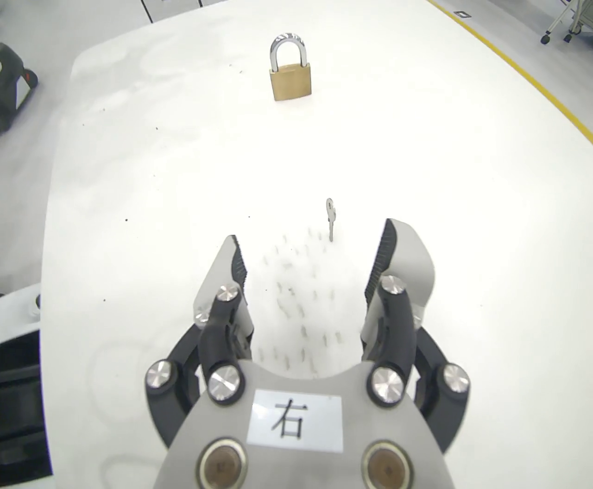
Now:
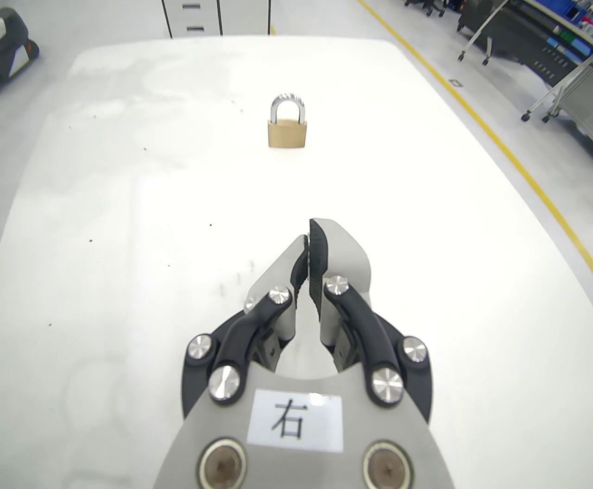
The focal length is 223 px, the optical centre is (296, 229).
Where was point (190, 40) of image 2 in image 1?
[175, 18]
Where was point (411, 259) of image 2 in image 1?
[443, 184]
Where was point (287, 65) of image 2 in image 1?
[278, 17]
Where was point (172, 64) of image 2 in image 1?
[164, 44]
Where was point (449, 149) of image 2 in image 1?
[467, 68]
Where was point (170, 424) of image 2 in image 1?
hidden
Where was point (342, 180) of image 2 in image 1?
[356, 118]
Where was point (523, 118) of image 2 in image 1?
[543, 41]
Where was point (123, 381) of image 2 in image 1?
hidden
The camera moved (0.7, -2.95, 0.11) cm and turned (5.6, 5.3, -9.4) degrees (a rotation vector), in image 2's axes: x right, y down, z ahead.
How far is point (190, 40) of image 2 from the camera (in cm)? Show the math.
Match in image 1: (175, 18)
Lens distortion: too large to triangulate
Depth by eye ≈ 39.3 cm
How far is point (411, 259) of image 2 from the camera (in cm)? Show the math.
Match in image 1: (443, 184)
Lens distortion: small
Corrected for the turn = (443, 184) rotated by (-5.6, -5.3, 9.4) degrees = (417, 229)
Parallax in y = 229 − 259 = -30 px
Pixels from centre = 229 − 229 = 0 px
Depth = (focal length × move down − pixels from centre × move ahead) / parallax = (223 × (-2.95) − 0 × 0.11) / (-30) = (-657.85 − 0) / (-30) = -657.85 / (-30) = 21.9 cm
